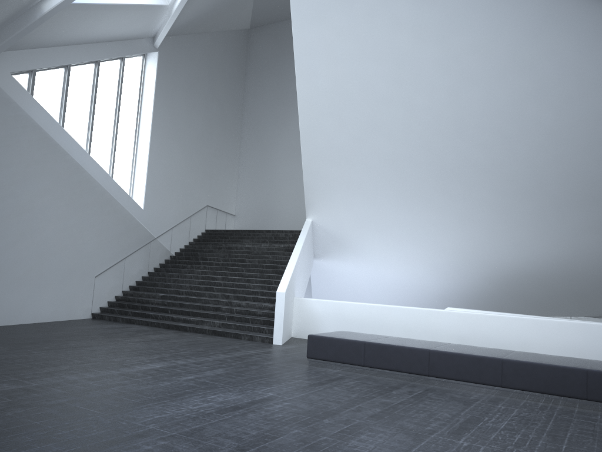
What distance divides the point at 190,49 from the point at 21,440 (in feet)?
63.5

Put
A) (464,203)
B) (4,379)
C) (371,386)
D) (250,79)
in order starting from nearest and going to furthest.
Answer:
(4,379) → (371,386) → (464,203) → (250,79)

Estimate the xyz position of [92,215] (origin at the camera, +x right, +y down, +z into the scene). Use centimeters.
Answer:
(-634, -33, 1585)

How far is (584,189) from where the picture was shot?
11.6 meters

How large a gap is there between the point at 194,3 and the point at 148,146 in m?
5.17

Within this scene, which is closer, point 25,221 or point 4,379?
point 4,379

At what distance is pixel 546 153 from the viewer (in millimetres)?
11538

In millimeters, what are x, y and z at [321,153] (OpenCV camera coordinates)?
(628, -2166, 15683)

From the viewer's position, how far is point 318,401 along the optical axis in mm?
6878

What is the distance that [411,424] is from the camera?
5995 millimetres

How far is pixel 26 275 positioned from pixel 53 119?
4216mm

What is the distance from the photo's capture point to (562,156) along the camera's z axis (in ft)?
37.3

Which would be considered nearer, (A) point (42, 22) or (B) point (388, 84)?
(A) point (42, 22)

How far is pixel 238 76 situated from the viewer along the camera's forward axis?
26739mm

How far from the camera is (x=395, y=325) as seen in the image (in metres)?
12.9

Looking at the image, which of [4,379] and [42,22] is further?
[42,22]

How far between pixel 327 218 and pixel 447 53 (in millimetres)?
7812

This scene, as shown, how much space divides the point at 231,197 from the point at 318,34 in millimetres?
14570

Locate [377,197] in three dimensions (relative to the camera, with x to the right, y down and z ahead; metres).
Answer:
(2.29, -0.86, 15.69)

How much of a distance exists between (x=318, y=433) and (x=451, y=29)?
868 cm

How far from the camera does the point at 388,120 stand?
1337 cm

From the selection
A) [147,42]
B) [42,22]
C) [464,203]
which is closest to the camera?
[42,22]

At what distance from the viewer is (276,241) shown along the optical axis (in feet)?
66.3
